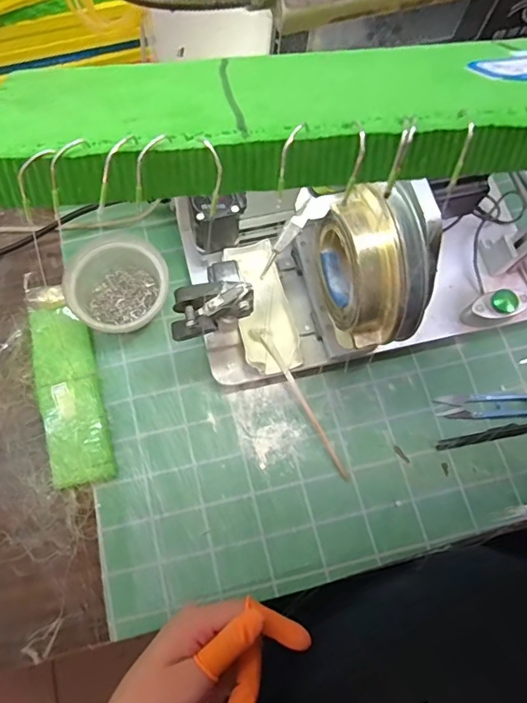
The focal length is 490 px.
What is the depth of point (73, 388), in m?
0.468
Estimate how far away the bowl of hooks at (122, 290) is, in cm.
49.4
